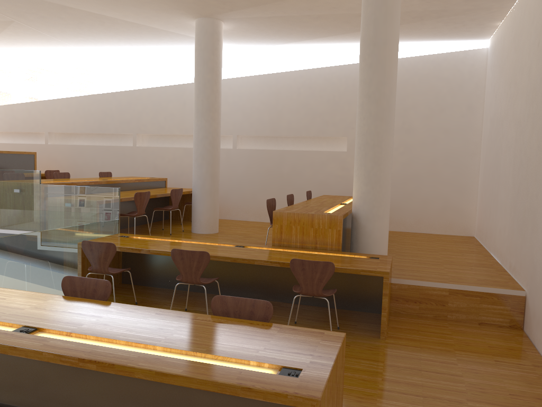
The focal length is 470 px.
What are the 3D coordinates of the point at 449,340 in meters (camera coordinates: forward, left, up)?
(4.13, -1.57, -1.20)

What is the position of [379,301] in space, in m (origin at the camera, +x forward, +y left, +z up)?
(4.80, -1.11, -1.00)

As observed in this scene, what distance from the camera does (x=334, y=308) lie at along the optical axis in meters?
4.94

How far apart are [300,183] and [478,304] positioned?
182 inches

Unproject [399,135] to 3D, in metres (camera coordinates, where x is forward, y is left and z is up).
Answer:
(8.18, -2.25, 1.18)

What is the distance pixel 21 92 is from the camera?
10512 mm

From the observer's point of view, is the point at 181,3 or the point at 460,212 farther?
the point at 460,212

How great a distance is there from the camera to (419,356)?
376 cm

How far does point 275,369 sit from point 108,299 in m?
3.39

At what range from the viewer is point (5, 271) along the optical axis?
422 cm

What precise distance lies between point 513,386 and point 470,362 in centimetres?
41

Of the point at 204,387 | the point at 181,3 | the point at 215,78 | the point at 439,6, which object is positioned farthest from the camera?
the point at 215,78

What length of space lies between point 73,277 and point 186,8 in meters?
4.78

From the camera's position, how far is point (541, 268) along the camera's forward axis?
4027mm

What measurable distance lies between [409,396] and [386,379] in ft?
0.84

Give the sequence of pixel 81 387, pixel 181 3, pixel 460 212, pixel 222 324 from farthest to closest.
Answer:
pixel 460 212 → pixel 181 3 → pixel 222 324 → pixel 81 387

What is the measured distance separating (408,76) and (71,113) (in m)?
6.92

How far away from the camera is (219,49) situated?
23.5 feet

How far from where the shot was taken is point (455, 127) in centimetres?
791

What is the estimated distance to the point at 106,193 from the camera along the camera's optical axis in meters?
5.66

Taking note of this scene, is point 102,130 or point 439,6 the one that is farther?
point 102,130

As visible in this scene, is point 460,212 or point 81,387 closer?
point 81,387

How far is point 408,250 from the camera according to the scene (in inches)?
253
